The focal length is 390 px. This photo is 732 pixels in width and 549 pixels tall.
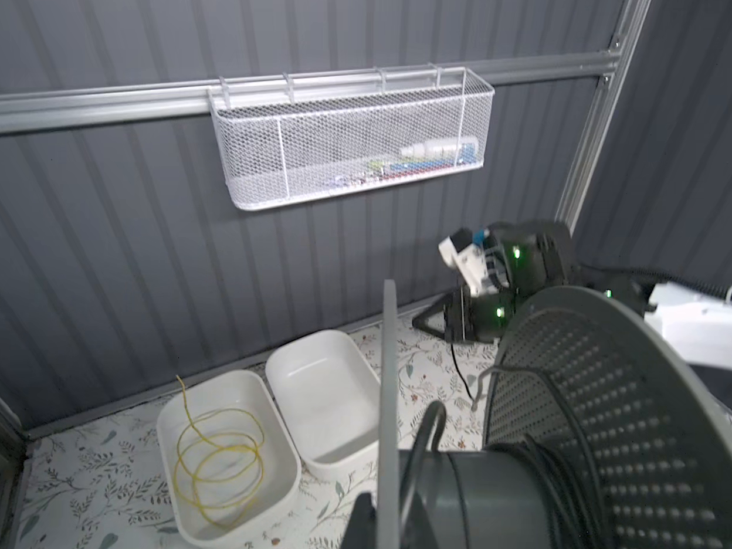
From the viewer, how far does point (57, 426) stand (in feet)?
2.30

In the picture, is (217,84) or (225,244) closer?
(217,84)

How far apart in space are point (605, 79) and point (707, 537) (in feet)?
3.09

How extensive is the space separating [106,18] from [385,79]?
1.141 feet

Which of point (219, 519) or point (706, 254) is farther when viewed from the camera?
point (706, 254)

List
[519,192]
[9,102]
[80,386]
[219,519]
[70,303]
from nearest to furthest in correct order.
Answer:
[9,102] → [219,519] → [70,303] → [80,386] → [519,192]

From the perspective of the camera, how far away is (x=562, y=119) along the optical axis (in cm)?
82.5

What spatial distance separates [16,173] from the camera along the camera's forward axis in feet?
1.68

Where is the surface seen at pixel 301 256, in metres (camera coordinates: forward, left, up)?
(0.745, 0.117, 0.031)

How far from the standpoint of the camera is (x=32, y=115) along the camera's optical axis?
47.2cm

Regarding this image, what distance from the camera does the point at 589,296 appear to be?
0.12m

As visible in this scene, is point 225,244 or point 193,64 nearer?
point 193,64

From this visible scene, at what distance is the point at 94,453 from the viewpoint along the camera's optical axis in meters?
0.64

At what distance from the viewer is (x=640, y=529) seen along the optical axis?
91 mm

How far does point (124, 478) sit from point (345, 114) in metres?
0.60

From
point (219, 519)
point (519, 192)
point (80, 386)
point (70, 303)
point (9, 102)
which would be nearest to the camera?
point (9, 102)

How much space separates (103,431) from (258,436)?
10.18 inches

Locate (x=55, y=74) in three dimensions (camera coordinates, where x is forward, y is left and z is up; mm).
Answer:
(482, 355, 214)

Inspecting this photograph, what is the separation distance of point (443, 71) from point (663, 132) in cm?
46.2

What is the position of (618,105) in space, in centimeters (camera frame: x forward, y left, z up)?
(81.1, -53.1, 32.9)

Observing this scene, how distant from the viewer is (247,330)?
786 mm

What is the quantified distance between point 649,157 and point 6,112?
3.337 feet

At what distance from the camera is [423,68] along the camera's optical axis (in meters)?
0.63
